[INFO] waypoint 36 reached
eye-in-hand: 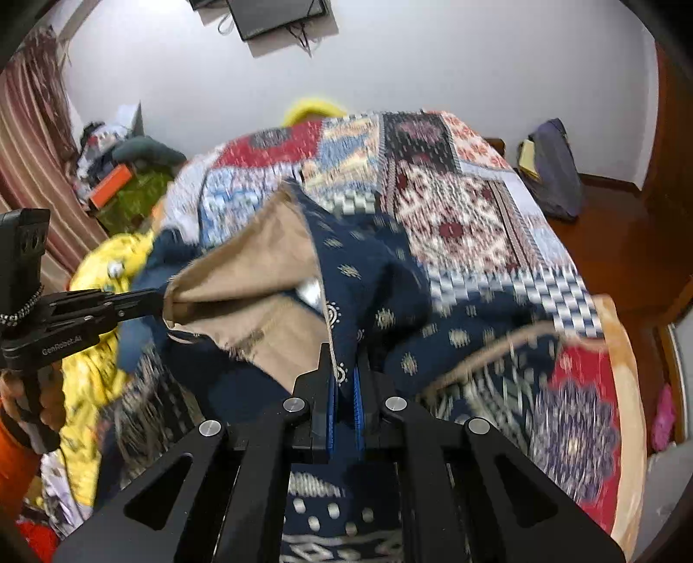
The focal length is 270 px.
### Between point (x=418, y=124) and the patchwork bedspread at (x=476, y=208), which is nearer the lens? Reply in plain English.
Pretty sure it's the patchwork bedspread at (x=476, y=208).

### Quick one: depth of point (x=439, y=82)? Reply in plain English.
About 85.3 cm.

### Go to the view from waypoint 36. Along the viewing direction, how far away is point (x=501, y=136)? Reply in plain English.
Depth: 98.0 cm.

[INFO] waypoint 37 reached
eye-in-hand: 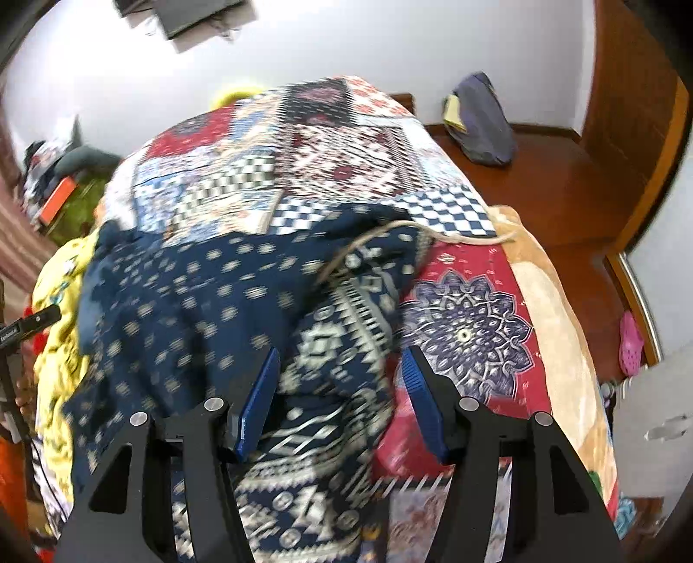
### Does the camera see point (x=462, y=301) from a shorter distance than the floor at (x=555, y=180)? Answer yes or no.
yes

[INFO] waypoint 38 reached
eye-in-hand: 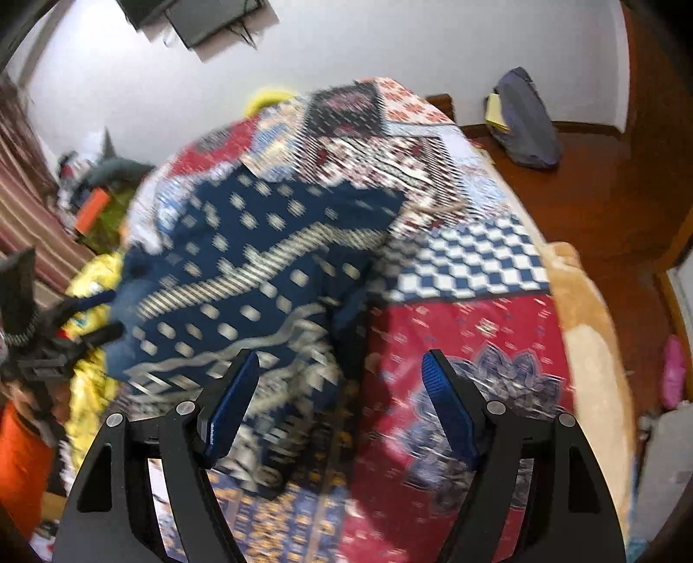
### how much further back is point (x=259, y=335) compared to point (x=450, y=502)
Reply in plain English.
The gap is 6.6 cm.

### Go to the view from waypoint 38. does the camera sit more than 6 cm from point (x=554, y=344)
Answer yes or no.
yes

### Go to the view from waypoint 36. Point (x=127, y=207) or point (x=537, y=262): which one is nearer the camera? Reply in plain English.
Point (x=537, y=262), it seems.

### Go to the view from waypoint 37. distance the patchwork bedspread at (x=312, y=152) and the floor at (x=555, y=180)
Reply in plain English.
125.6 cm

